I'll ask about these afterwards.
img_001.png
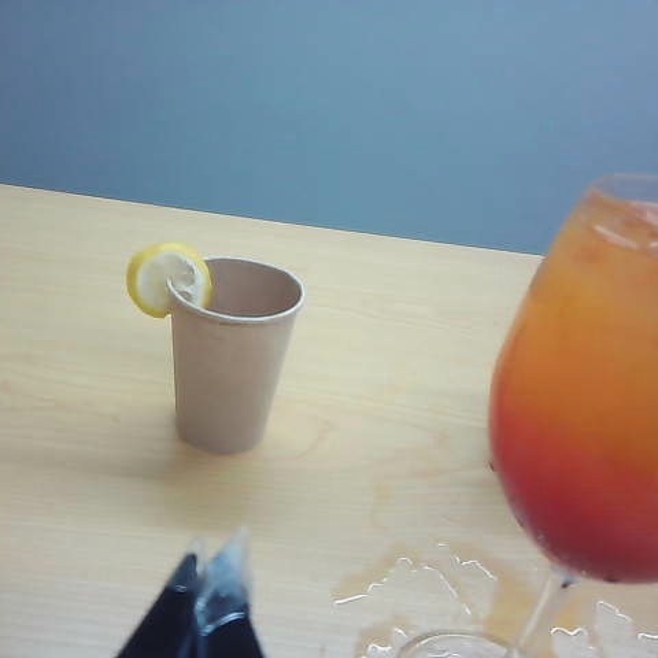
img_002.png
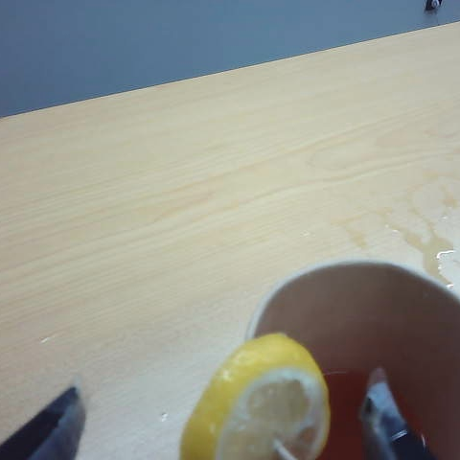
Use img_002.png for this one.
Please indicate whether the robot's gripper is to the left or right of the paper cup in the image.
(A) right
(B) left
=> (B)
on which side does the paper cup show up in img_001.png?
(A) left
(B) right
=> (A)
